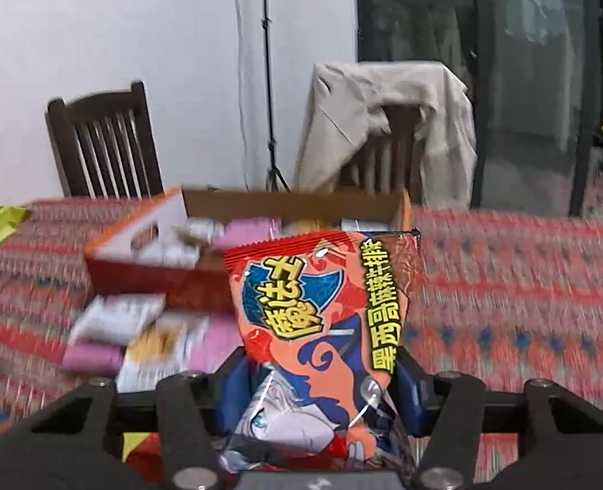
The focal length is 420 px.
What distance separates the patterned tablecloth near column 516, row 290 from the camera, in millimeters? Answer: 413
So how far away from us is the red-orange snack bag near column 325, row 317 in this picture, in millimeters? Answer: 127
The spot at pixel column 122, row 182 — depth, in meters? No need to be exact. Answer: 1.14
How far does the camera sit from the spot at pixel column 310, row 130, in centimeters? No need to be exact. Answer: 127
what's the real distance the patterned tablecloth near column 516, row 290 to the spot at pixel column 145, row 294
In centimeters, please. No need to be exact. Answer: 39
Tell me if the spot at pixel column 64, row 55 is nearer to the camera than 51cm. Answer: No.
